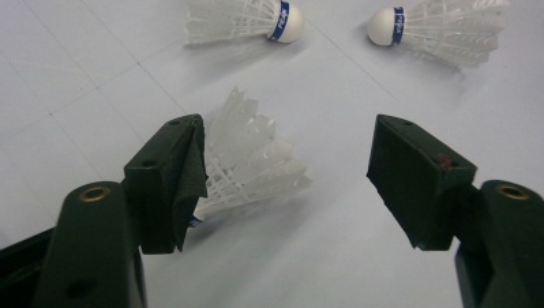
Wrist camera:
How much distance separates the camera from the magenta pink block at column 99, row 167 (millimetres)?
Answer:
I don't see the magenta pink block anywhere in the frame.
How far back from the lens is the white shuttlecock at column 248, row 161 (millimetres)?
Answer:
The camera sees the white shuttlecock at column 248, row 161 at a depth of 131 mm.
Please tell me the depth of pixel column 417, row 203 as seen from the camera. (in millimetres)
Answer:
The estimated depth of pixel column 417, row 203 from the camera is 84 mm.
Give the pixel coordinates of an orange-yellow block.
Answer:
I can't find the orange-yellow block in this picture.
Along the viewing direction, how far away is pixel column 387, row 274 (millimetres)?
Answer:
Pixel column 387, row 274 appears at a camera distance of 167 mm.
